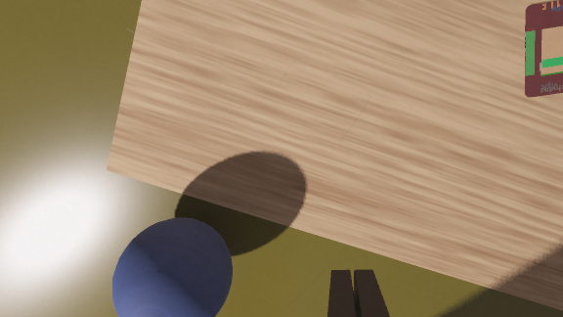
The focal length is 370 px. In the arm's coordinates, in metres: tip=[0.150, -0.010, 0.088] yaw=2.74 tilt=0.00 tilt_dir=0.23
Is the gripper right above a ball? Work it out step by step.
Ball: at (172, 280)
Spot straight below the gripper: (331, 135)
Error right in the image ≈ -0.085 m
Error up in the image ≈ -0.057 m
Image right, in the arm's axes = (cos(yaw), sin(yaw)) = (cos(2.74), sin(2.74)) = (-0.920, 0.391)
Image up, in the arm's axes = (-sin(yaw), cos(yaw)) = (-0.391, -0.920)
Move = error right × image right + error up × image up = -0.085 × (-0.920, 0.391) + (-0.057) × (-0.391, -0.920) = (0.100, 0.019) m
Goal = tip + move = (0.150, -0.010) + (0.100, 0.019) = (0.250, 0.009) m
Length of the move = √(0.100² + 0.019²) = 0.102 m
Lined up (within 0.02 m)? 0.102 ≥ 0.02, so no
